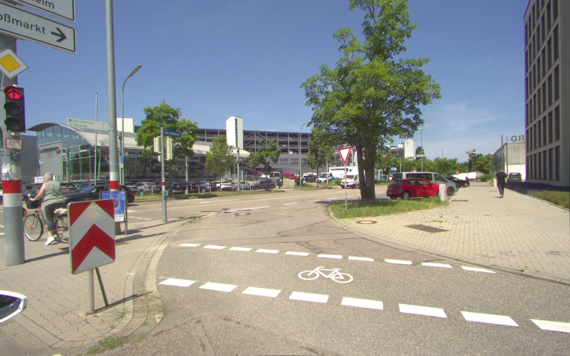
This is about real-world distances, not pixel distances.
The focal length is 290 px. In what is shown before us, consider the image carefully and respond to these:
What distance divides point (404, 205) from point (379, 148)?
2.95m

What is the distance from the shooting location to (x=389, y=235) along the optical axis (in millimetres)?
8419

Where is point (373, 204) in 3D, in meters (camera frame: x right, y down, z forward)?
(4.48, 1.03, 14.74)

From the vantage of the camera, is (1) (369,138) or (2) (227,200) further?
(2) (227,200)

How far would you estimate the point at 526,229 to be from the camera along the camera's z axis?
8274mm

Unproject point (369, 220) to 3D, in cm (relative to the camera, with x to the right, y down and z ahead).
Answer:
(320, 135, 1106)

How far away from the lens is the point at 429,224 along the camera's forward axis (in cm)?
976

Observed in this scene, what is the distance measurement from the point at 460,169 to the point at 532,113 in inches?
1336

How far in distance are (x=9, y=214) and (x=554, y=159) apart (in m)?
41.5

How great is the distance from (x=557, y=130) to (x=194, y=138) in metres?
33.4

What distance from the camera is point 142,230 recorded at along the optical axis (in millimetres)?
9253

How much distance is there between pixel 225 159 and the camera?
34594mm

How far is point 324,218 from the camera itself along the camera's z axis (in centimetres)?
1217

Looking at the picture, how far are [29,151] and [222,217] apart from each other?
227ft

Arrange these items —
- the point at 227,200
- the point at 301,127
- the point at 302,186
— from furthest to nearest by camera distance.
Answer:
1. the point at 302,186
2. the point at 301,127
3. the point at 227,200

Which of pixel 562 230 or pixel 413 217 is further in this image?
pixel 413 217

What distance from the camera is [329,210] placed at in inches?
563

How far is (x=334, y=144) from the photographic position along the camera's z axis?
16.2 meters

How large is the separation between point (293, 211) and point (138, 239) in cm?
812

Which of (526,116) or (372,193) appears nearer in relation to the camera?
(372,193)

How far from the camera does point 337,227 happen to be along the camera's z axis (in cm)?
984

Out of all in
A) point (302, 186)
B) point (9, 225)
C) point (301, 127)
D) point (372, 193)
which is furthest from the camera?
point (302, 186)

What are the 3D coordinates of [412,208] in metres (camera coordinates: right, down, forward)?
(5.85, 1.11, 13.43)
